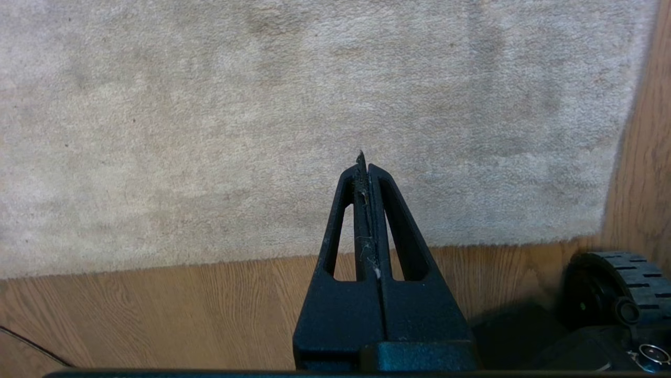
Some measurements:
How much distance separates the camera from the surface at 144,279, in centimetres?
57.5 centimetres.
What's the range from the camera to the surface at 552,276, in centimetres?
52.0 centimetres.
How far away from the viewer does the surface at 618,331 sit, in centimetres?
37.2 centimetres.
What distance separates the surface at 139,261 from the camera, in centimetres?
55.2 centimetres.
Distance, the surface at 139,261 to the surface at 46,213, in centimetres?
15.4 centimetres.
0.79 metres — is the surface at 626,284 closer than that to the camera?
Yes.
